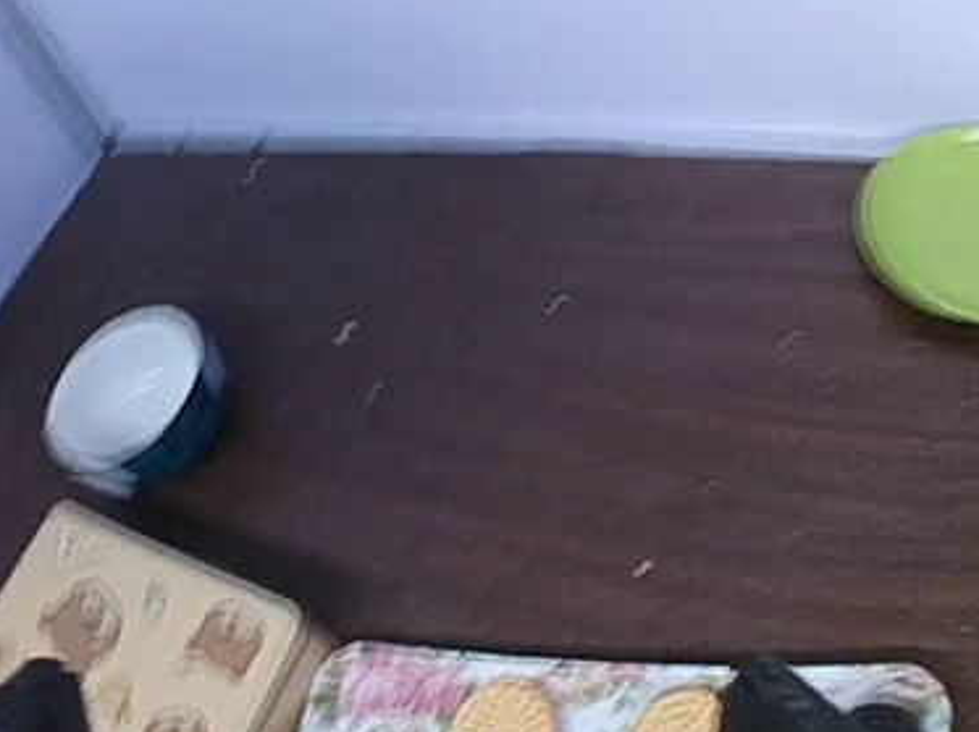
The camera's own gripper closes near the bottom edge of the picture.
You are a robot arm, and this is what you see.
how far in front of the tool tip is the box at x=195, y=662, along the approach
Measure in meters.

0.214 m

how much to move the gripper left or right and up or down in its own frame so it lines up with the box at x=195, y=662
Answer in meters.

left 0.095 m, down 0.260 m

